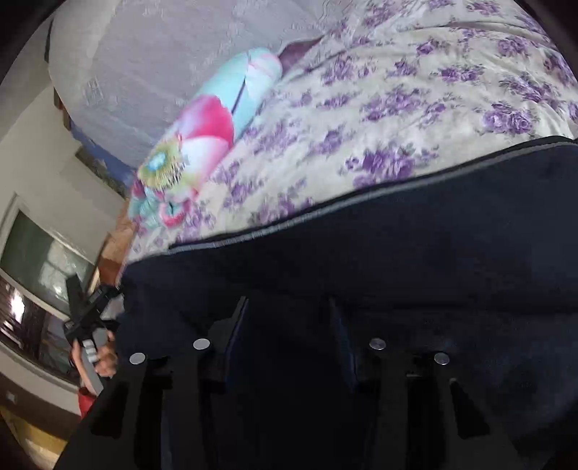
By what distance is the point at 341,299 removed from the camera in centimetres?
11.3

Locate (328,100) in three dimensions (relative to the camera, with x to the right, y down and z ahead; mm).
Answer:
(50, -191, 243)

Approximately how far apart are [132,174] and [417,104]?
1.47m

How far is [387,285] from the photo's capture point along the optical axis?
10.0 cm

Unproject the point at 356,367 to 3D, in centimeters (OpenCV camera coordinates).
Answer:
(2.4, 4.3, 6.9)

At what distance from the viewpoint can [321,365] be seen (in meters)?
0.10

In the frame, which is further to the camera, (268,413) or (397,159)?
(397,159)

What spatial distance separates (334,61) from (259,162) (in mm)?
233

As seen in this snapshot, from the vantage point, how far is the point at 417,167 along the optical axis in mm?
114

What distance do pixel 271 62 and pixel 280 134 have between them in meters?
0.29

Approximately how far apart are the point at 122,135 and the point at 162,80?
38.5 cm

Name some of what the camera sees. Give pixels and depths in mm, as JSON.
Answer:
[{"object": "quilt", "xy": [217, 119], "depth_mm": 298}, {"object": "pants", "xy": [397, 253], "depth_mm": 101}]

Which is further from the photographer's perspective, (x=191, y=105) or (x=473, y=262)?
(x=191, y=105)

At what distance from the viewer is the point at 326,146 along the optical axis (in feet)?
0.62

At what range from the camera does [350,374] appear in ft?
0.22

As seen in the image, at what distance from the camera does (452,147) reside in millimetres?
101

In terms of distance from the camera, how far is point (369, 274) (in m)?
0.11

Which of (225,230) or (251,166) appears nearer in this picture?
(225,230)
